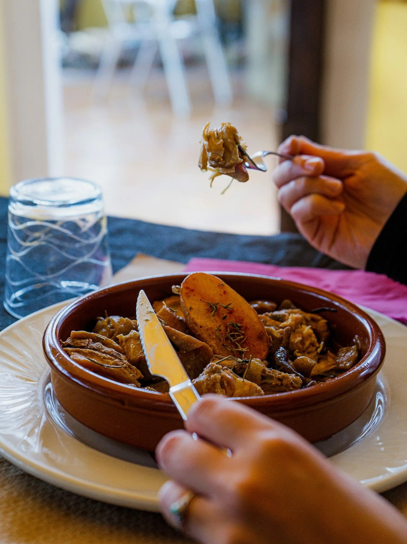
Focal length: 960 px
Question: What gripper opening do I need for the drinking glass?
Answer: That'd be about 7.2 cm.

Question: From end to end, how long is the terracotta clay dish?
Answer: About 15.6 cm, I think.

Question: Which is closer to where the photo was taken from, the metal fork or the terracotta clay dish?
Answer: The closer one is the terracotta clay dish.

Question: Determine the distance from the drinking glass @ (54, 243) to the metal fork @ (259, 159).
Answer: Best guess: 15.7 cm.

